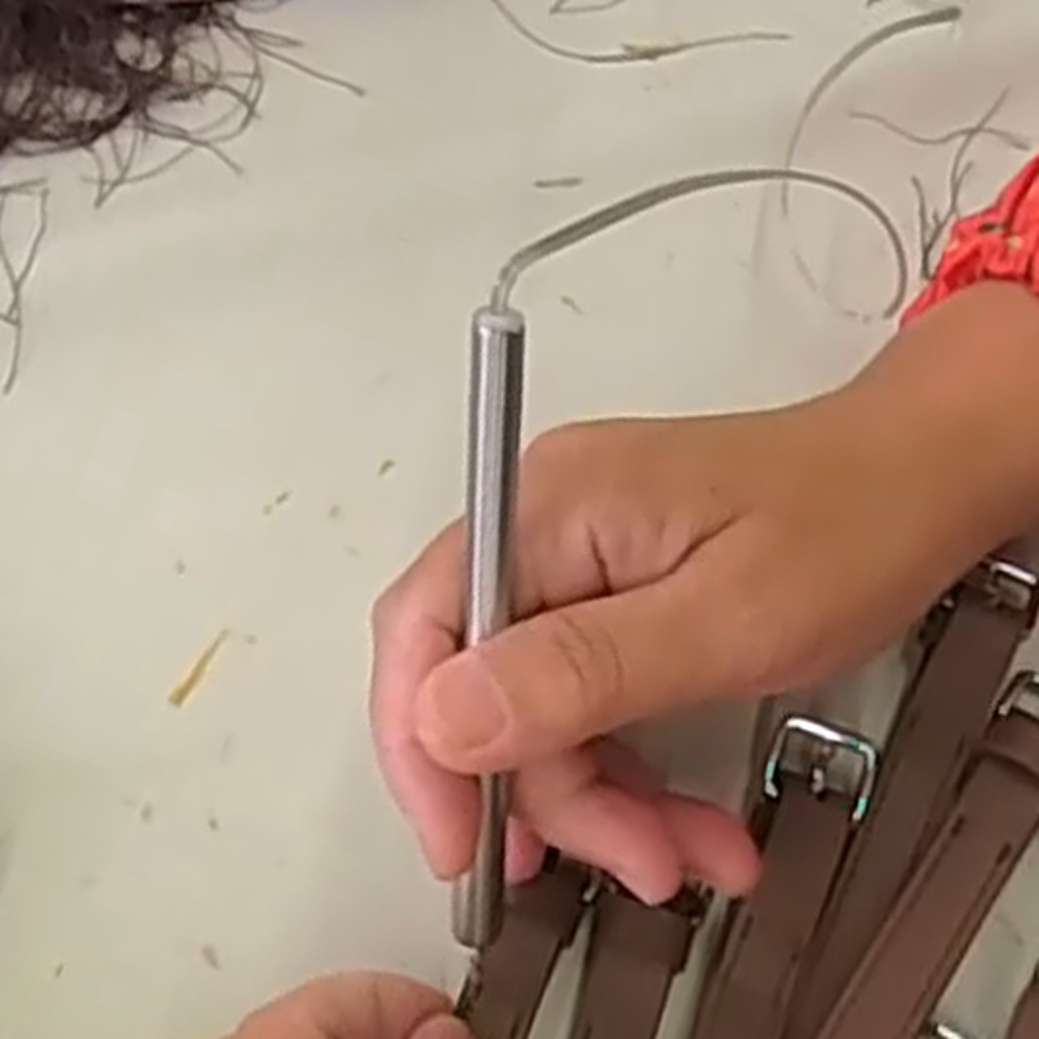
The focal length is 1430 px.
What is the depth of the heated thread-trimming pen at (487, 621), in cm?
25.6
